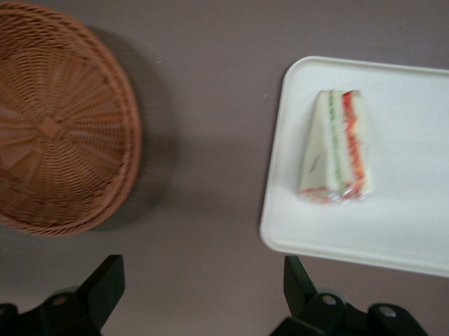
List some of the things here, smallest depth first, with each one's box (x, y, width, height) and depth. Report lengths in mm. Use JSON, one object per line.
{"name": "wrapped sandwich", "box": [300, 90, 73, 112], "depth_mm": 301}
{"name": "white tray", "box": [260, 57, 189, 219], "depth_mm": 372}
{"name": "brown wicker basket", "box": [0, 2, 142, 234], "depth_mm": 377}

